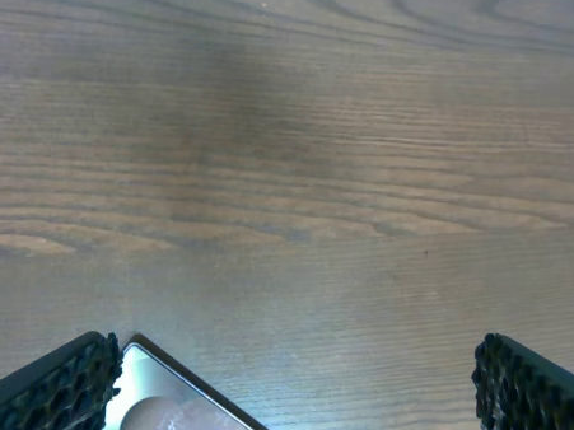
What's the length of the vector from the spot at pixel (455,370) to the spot at pixel (237,138)?
[a] 92.1 centimeters
[b] 61.4 centimeters
[c] 40.9 centimeters
[d] 27.2 centimeters
=> d
What's the length of the vector from the spot at pixel (503,134) to the spot at pixel (494,27)?
[a] 18.3 centimeters
[b] 8.5 centimeters
[c] 12.5 centimeters
=> c
What's the length of the vector from the spot at pixel (65,351) to the spot at pixel (537,83)?
[a] 192.6 centimeters
[b] 378.1 centimeters
[c] 49.9 centimeters
[d] 98.1 centimeters
=> c
How far does the spot at pixel (237,138) lie from the point of view of this shot?
[a] 16.4 centimeters
[b] 76.6 centimeters
[c] 7.6 centimeters
[d] 35.4 centimeters
=> d
Which is closer to the camera if you compare the spot at pixel (494,27) and the spot at pixel (382,195)?
[a] the spot at pixel (494,27)
[b] the spot at pixel (382,195)
=> b
Find how much deeper the spot at pixel (503,134) is than the spot at pixel (65,351) in this image.
[a] 60.8 centimeters
[b] 32.8 centimeters
[c] 112.5 centimeters
[d] 208.3 centimeters
=> b
